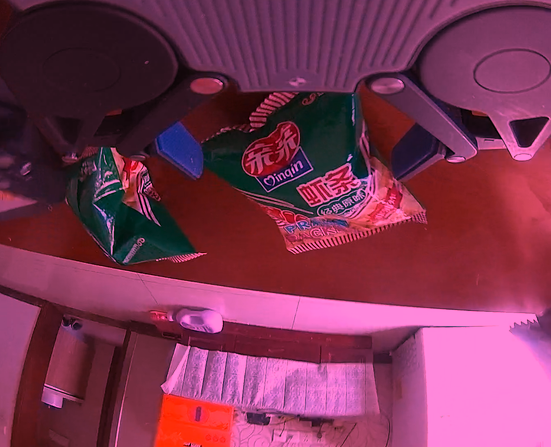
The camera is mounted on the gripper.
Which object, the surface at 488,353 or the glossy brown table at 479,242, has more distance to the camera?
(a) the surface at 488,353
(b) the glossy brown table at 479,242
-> (a) the surface at 488,353
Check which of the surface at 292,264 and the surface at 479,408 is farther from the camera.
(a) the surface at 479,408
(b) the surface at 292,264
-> (a) the surface at 479,408
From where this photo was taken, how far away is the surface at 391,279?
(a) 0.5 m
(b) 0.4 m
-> (b) 0.4 m
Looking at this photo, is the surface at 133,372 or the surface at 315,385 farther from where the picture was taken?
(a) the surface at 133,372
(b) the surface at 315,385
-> (a) the surface at 133,372
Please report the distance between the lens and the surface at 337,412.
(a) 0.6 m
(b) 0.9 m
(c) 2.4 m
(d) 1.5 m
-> (d) 1.5 m
